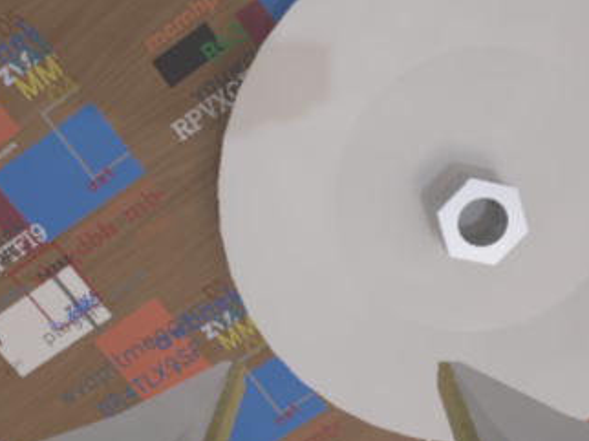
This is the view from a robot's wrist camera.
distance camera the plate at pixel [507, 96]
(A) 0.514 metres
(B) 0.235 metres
(B)

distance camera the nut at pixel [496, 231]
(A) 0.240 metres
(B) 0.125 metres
(A)

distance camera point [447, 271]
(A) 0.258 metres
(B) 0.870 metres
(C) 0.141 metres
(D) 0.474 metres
(A)

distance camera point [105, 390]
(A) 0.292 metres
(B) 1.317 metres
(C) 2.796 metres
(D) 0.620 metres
(A)

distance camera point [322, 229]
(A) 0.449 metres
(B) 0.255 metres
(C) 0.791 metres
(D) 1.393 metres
(B)

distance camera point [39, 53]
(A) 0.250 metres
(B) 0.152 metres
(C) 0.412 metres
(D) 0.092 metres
(A)

